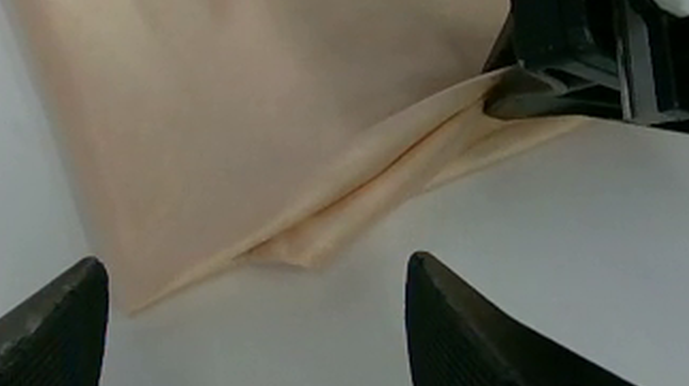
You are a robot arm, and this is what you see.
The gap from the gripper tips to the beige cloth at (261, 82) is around 6.0 in.
